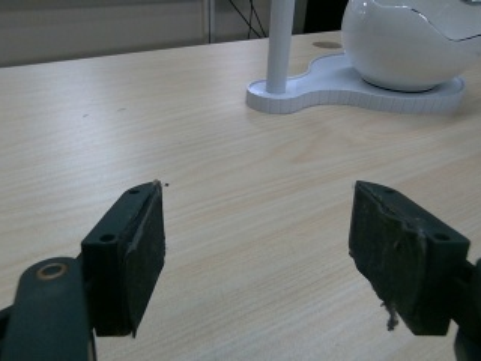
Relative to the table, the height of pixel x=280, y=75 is 3.0 cm.
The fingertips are 5.8 cm off the table.
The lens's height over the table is 13.0 cm.
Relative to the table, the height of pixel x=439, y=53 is 6.0 cm.
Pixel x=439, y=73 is 4.0 cm above the table.
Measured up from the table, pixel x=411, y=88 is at 2.0 cm.
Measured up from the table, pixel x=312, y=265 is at 0.0 cm.
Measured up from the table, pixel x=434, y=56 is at 5.7 cm.
